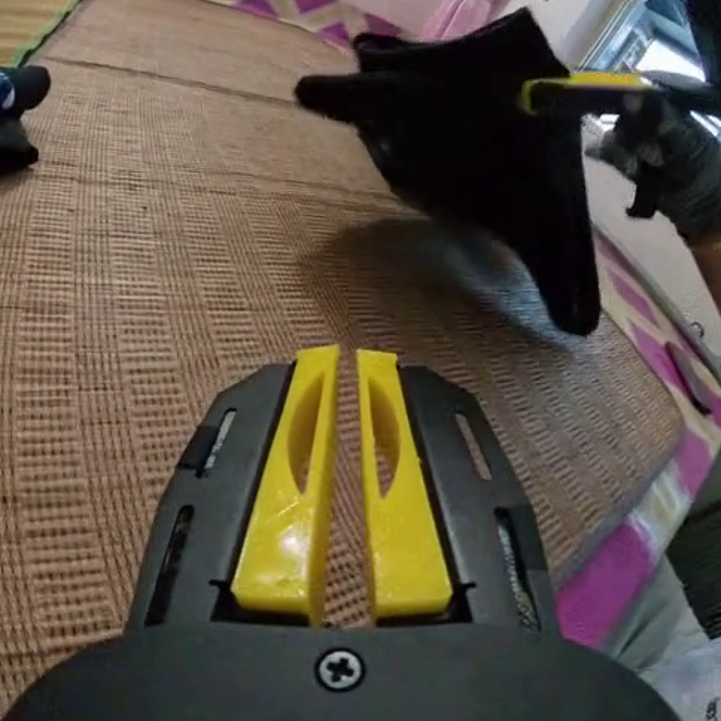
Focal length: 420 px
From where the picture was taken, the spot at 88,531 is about 0.185 m away.
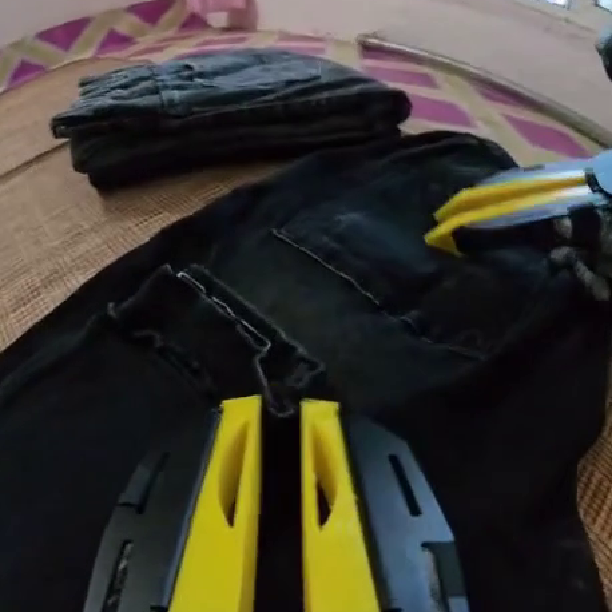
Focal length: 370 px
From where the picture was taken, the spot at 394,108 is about 0.457 m away.
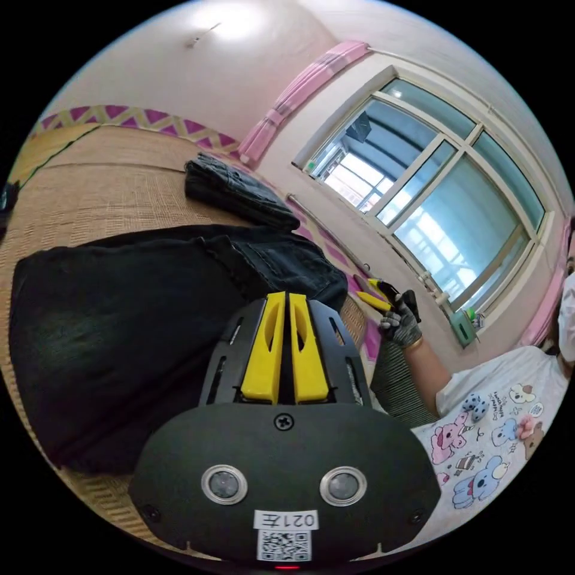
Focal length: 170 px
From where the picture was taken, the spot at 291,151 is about 1.301 m away.
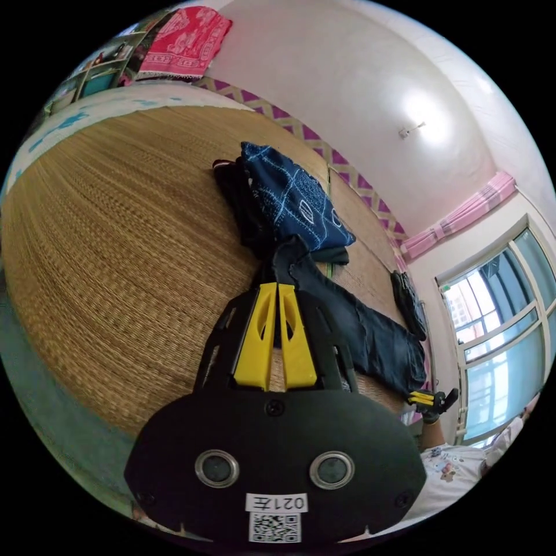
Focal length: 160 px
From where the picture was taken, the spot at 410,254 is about 1.793 m away.
